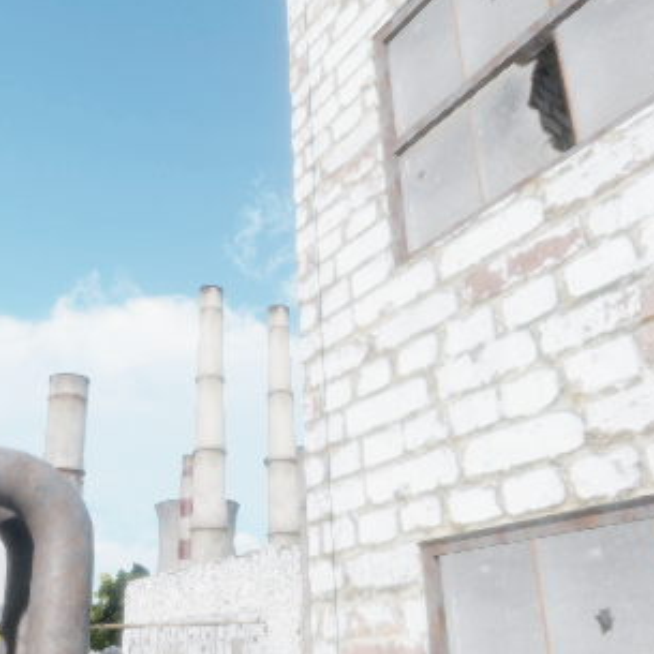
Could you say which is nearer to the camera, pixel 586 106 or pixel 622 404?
pixel 622 404

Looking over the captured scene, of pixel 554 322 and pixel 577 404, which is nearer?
pixel 577 404

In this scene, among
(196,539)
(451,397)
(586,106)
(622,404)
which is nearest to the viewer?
(622,404)

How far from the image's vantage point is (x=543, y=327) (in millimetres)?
3697

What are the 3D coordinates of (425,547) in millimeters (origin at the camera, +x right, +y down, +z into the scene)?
(600, 1348, 4016)

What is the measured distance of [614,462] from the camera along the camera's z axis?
3.17 meters

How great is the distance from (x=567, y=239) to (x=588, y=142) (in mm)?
544

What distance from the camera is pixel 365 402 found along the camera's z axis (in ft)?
15.5

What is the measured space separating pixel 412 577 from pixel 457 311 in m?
1.64

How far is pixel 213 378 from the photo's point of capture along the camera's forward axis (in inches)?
2207

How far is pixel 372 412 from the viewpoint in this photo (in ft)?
15.3

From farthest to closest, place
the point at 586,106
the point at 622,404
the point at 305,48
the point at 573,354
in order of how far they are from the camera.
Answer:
the point at 586,106 → the point at 305,48 → the point at 573,354 → the point at 622,404

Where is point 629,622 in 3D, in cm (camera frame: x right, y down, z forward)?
(295, 290, 640)

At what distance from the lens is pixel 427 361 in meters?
4.34

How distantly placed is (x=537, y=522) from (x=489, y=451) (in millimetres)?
476

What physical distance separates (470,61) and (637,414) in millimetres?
6444

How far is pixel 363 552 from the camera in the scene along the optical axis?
14.4 ft

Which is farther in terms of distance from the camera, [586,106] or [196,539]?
[196,539]

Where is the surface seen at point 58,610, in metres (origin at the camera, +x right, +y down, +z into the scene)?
(-2.55, 2.73, 6.28)

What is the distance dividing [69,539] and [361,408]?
12.0ft

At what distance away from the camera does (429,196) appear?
22.9ft

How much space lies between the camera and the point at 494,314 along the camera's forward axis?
4000mm

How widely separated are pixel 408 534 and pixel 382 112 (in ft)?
10.5
